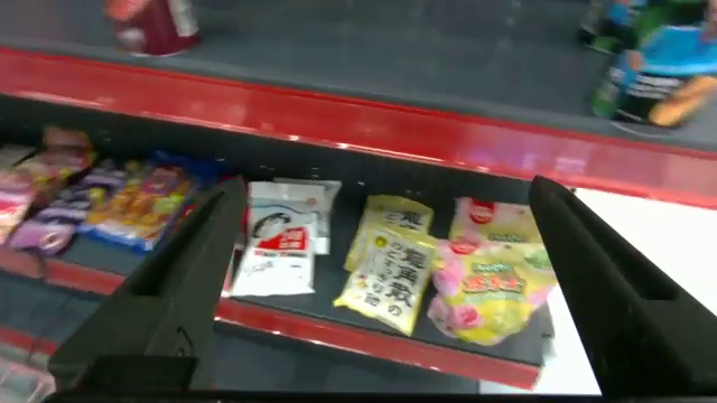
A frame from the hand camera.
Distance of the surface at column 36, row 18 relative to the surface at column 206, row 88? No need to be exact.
My estimate is 251 millimeters.
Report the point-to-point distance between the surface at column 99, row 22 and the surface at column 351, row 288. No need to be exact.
My estimate is 477 millimeters.
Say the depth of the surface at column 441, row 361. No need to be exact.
Maybe 586 millimeters.
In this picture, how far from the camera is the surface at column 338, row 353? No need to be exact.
Estimated at 952 millimeters.
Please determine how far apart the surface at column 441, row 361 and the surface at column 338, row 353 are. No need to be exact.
Somewhere around 433 millimeters.
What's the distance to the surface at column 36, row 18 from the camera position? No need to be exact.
Around 380 millimeters.
